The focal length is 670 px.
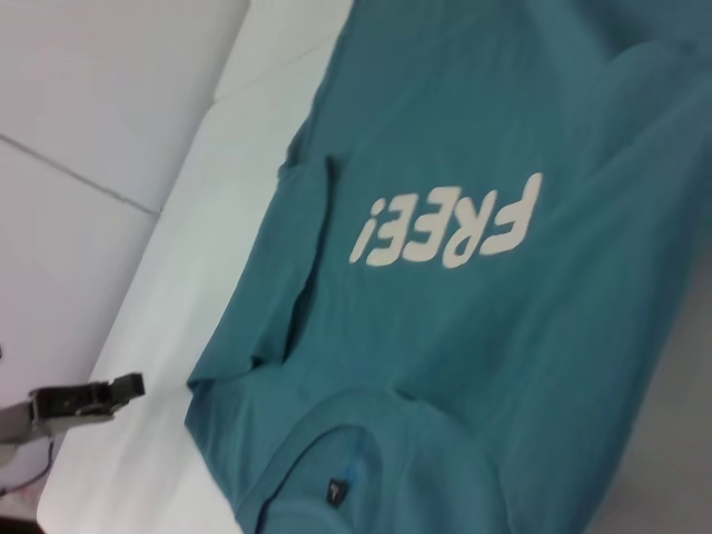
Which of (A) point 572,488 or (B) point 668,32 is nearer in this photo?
(A) point 572,488

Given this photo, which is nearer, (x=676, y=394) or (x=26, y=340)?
(x=676, y=394)

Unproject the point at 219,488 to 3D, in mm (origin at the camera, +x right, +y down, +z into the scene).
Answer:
(-111, 171, 530)

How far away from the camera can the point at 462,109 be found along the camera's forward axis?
47.6 centimetres

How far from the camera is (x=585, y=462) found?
0.900ft

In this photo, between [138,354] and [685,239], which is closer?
[685,239]

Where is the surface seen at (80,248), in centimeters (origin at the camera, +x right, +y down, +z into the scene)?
(-39.1, -3.0, 94.3)

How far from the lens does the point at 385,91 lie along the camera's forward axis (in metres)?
0.576

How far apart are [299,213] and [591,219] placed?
327 millimetres

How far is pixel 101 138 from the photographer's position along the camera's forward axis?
95.7cm

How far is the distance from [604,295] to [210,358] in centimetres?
41.1

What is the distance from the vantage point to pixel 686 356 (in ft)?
0.909

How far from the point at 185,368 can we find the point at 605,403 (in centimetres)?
49.3

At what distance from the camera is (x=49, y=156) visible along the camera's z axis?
92.1cm

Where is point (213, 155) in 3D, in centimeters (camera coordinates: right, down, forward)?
(-19.8, -15.3, 90.0)

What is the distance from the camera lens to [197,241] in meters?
0.807

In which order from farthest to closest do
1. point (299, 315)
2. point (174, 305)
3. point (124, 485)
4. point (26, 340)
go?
point (26, 340) > point (174, 305) > point (124, 485) > point (299, 315)

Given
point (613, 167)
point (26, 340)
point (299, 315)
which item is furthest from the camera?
point (26, 340)

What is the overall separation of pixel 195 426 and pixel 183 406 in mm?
55

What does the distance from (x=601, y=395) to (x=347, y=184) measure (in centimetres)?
32.8

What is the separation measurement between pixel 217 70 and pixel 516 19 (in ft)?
2.242

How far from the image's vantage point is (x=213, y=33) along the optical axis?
1.047 meters

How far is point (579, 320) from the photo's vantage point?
0.303m
